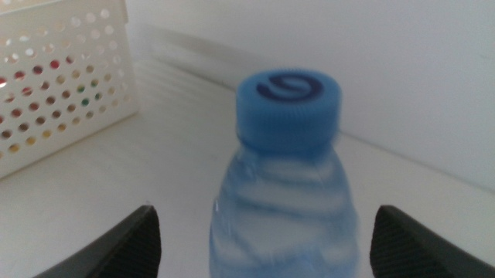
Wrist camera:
In this picture, the bottle @ column 282, row 232 is left of the gripper or right?
Right.
How far forward is the bottle @ column 282, row 232, measured from the fingertips along where the gripper points, in inches?
About 4.9in.
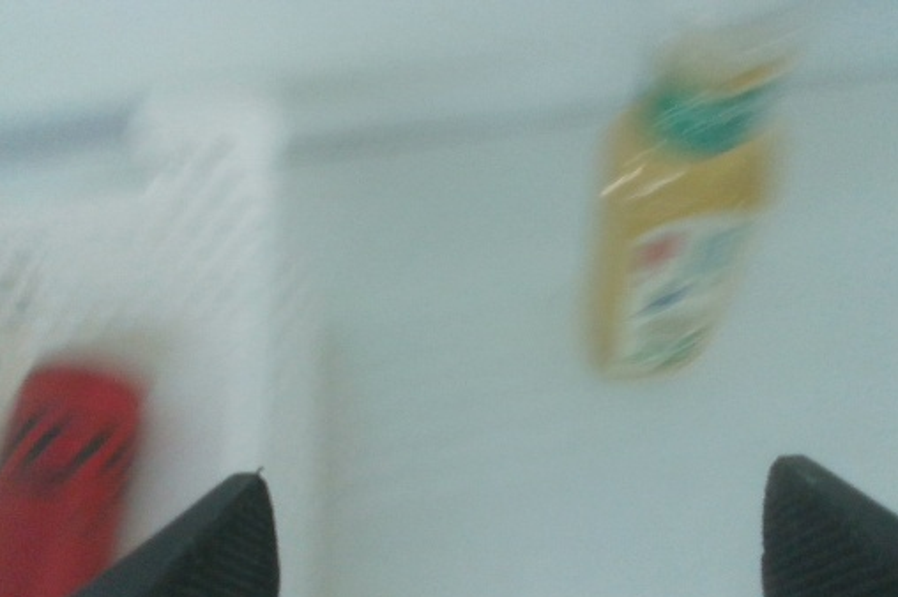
In this picture, the bottle @ column 649, row 228 is left of the gripper or right?
Right.
How far forward is the red can @ column 45, row 532, measured from the fingertips along where the gripper points, in inches?
About 6.8in.
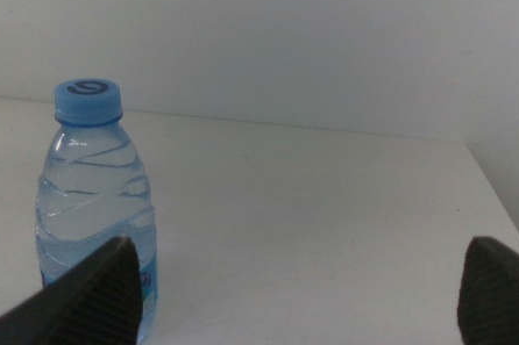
In this picture, the bottle @ column 93, row 201 is left of the gripper or right?
Left.
How far forward is the bottle @ column 93, row 201, measured from the fingertips along where the gripper points, in inches?
About 5.7in.
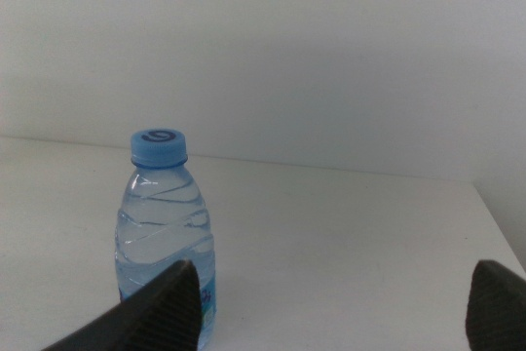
In this picture, the bottle @ column 163, row 235 is left of the gripper or right?
Left.
How far forward is the bottle @ column 163, row 235, measured from the fingertips along where the gripper points, in inches?
About 5.7in.
